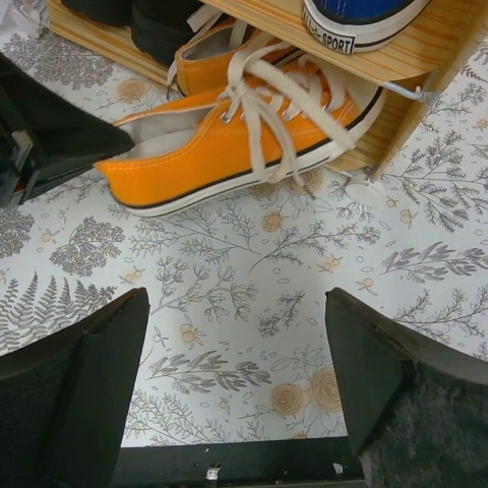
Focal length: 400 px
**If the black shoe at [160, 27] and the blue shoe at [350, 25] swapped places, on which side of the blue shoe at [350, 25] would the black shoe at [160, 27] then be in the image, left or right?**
right

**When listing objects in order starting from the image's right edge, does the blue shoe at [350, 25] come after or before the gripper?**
before

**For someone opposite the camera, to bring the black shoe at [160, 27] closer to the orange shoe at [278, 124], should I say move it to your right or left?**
left

